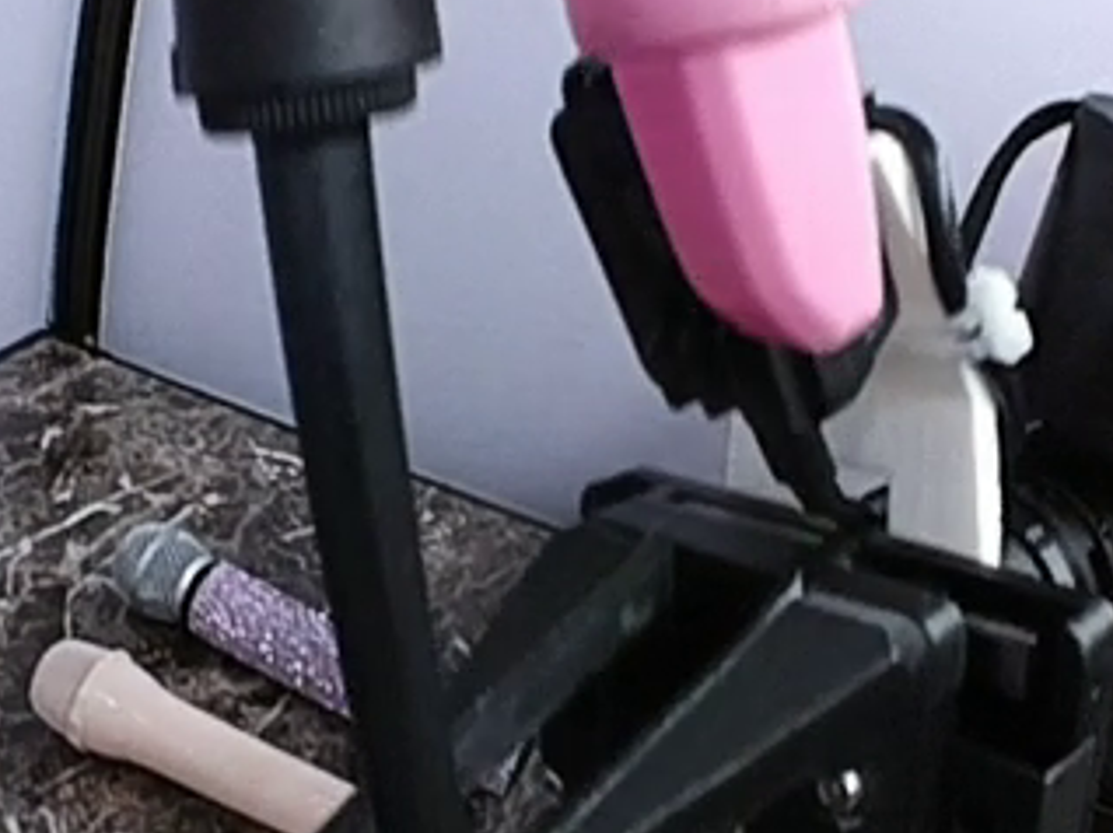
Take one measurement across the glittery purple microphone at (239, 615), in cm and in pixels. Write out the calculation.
Physical span ≈ 4.2 cm
Endpoints: (220, 654), (259, 579)
Apparent span = √((259 - 220)² + (654 - 579)²) = 85 px
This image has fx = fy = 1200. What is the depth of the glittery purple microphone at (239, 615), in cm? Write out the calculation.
Depth = focal length · physical span / apparent span = 1200 · 4.2 / 85 = 59.3 cm
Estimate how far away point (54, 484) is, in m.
0.675
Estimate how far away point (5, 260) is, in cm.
78.5
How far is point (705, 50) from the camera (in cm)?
10.6
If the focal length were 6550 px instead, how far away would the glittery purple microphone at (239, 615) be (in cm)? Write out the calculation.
Depth = focal length · physical span / apparent span = 6550 · 4.2 / 85 = 323.6 cm
